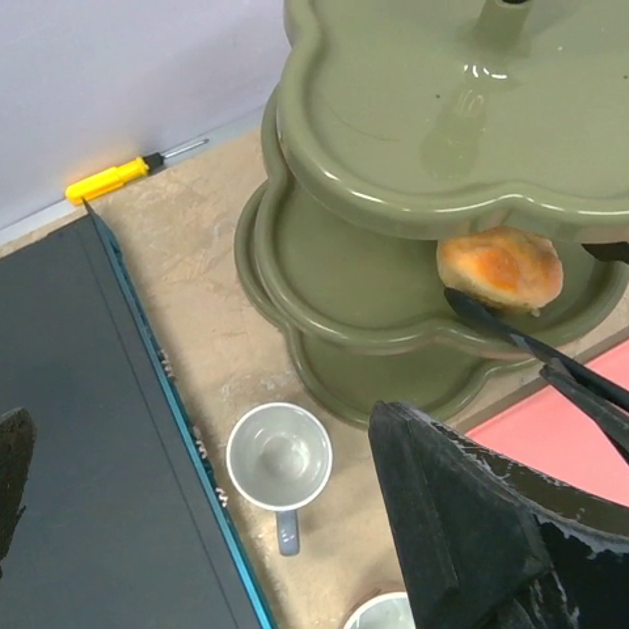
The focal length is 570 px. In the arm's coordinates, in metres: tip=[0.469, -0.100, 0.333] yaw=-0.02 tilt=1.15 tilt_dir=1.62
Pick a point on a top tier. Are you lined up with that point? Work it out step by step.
Top tier: pixel (545, 117)
Where the gripper would land if lowered straight down: (278, 469)
Gap right in the image ≈ 0.126 m
Gap up in the image ≈ 0.130 m
Image right, in the arm's axes = (cos(yaw), sin(yaw)) = (cos(-0.02), sin(-0.02)) = (1.000, -0.020)
Image up, in the arm's axes = (-sin(yaw), cos(yaw)) = (0.020, 1.000)
Move = gap right * image right + gap up * image up = 0.126 * (1.000, -0.020) + 0.130 * (0.020, 1.000) = (0.129, 0.127) m
New position = tip + move = (0.469, -0.100) + (0.129, 0.127) = (0.598, 0.027) m
Length of the move = sqrt(0.129^2 + 0.127^2) = 0.181 m
Lined up (within 0.02 m)? 0.181 >= 0.02, so no
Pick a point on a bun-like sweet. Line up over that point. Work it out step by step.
Bun-like sweet: pixel (499, 265)
Where the gripper would land if lowered straight down: (278, 469)
Gap right in the image ≈ 0.123 m
Gap up in the image ≈ 0.094 m
Image right, in the arm's axes = (cos(yaw), sin(yaw)) = (cos(-0.02), sin(-0.02)) = (1.000, -0.020)
Image up, in the arm's axes = (-sin(yaw), cos(yaw)) = (0.020, 1.000)
Move = gap right * image right + gap up * image up = 0.123 * (1.000, -0.020) + 0.094 * (0.020, 1.000) = (0.125, 0.092) m
New position = tip + move = (0.469, -0.100) + (0.125, 0.092) = (0.594, -0.008) m
Length of the move = sqrt(0.125^2 + 0.092^2) = 0.155 m
Lined up already (within 0.02 m)? 0.155 >= 0.02, so no
